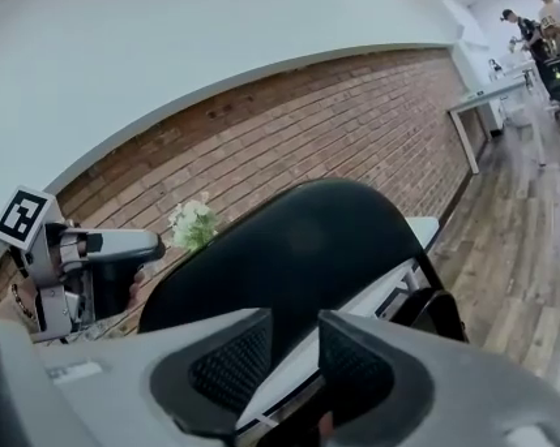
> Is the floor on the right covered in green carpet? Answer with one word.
No
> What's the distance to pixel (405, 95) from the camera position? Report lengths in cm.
114.2 centimetres
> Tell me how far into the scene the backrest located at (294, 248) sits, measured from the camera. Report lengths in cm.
23.2 centimetres
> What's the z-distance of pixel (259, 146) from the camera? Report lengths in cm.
81.8 centimetres
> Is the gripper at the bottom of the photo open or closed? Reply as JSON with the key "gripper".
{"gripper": "open"}
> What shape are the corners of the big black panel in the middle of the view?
They are smoothly rounded.
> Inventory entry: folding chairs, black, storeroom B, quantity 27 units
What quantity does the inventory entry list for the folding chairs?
27 units
